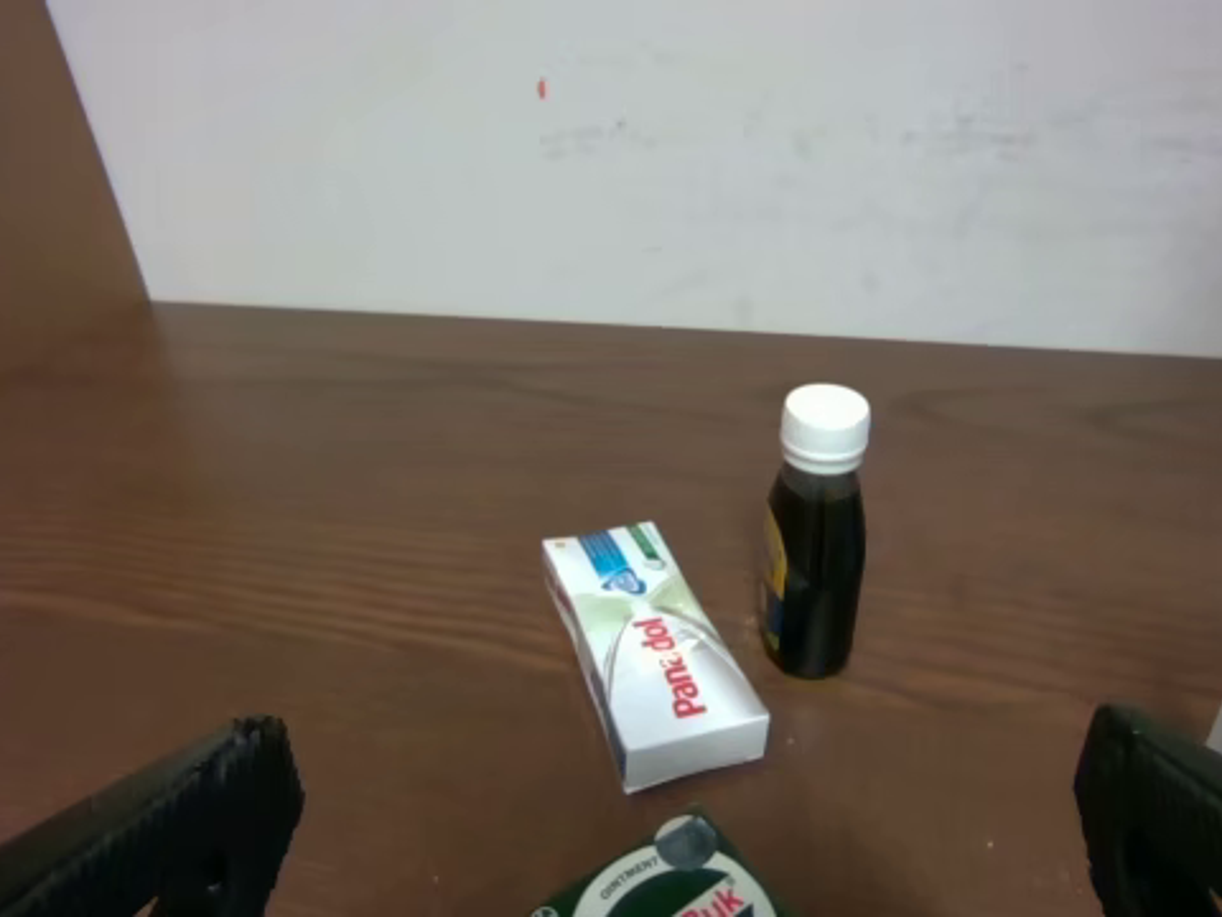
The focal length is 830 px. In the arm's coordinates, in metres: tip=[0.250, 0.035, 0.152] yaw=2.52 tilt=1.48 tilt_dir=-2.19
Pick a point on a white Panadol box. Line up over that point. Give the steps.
White Panadol box: pixel (681, 711)
Spot straight below the gripper: below the image
Error right in the image ~ 0.006 m
Error up in the image ~ 0.127 m
Image right, in the arm's axes = (cos(yaw), sin(yaw)) = (cos(2.52), sin(2.52)) = (-0.813, 0.582)
Image up, in the arm's axes = (-sin(yaw), cos(yaw)) = (-0.582, -0.813)
Move = error right * image right + error up * image up = 0.006 * (-0.813, 0.582) + 0.127 * (-0.582, -0.813) = (-0.079, -0.100) m
New position = tip + move = (0.250, 0.035) + (-0.079, -0.100) = (0.171, -0.065) m
Length of the move = sqrt((-0.079)**2 + (-0.100)**2) = 0.127 m
Lined up already (within 0.02 m)? 0.127 >= 0.02, so no
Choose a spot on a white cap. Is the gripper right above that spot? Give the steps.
White cap: pixel (828, 411)
Spot straight below the gripper: below the image
Error right in the image ~ 0.054 m
Error up in the image ~ 0.181 m
Image right, in the arm's axes = (cos(yaw), sin(yaw)) = (cos(2.52), sin(2.52)) = (-0.813, 0.582)
Image up, in the arm's axes = (-sin(yaw), cos(yaw)) = (-0.582, -0.813)
Move = error right * image right + error up * image up = 0.054 * (-0.813, 0.582) + 0.181 * (-0.582, -0.813) = (-0.149, -0.116) m
New position = tip + move = (0.250, 0.035) + (-0.149, -0.116) = (0.101, -0.081) m
Length of the move = sqrt((-0.149)**2 + (-0.116)**2) = 0.189 m
Lined up (within 0.02 m)? 0.189 >= 0.02, so no
